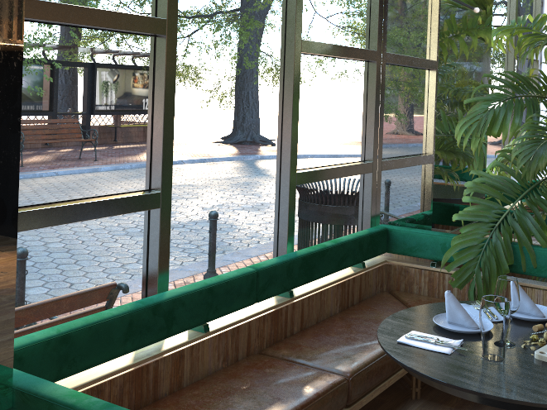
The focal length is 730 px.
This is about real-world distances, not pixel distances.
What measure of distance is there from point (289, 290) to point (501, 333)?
130 centimetres

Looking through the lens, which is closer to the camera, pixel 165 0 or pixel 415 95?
pixel 165 0

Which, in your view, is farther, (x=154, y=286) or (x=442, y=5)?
(x=442, y=5)

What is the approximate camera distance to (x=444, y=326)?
2945 millimetres

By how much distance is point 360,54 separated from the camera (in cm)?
432

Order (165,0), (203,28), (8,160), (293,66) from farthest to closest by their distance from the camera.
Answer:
(293,66), (203,28), (165,0), (8,160)

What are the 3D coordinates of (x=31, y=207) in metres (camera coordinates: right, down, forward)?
(-0.82, 0.01, 2.55)

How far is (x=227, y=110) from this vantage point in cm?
341

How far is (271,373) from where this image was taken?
3201 mm

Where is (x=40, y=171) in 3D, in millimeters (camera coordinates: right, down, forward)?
(-803, -119, 2582)

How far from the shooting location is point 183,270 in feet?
10.8

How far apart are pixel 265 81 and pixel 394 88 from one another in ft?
3.98

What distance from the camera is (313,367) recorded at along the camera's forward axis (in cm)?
332

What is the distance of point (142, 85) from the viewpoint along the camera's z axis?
2.93 meters

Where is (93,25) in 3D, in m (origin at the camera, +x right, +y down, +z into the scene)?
(-0.65, -0.64, 2.60)

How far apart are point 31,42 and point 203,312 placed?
1.29m

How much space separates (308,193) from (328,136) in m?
0.37

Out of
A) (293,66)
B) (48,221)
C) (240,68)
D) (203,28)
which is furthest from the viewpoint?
(293,66)

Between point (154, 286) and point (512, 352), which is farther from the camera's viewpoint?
point (154, 286)

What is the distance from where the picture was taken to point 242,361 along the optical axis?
10.9 ft

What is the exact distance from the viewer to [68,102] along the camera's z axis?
2.63 m

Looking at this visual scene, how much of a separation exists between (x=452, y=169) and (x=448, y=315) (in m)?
1.92

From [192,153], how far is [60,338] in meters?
1.04
